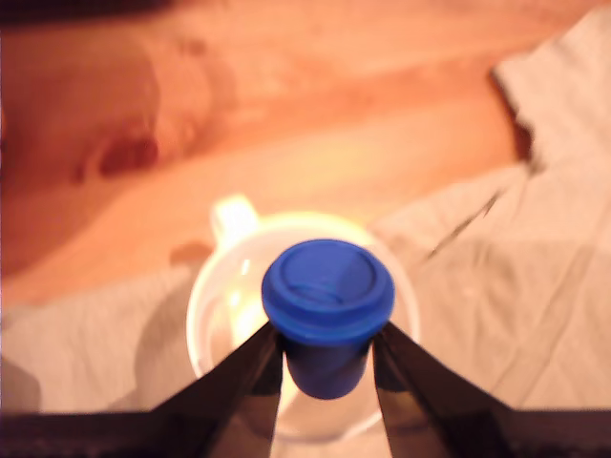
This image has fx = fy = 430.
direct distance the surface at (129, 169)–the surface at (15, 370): 12.3 cm
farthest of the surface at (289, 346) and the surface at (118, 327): the surface at (118, 327)
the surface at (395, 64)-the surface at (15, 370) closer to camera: the surface at (15, 370)
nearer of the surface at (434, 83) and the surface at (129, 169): the surface at (129, 169)
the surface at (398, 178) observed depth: 28.6 cm
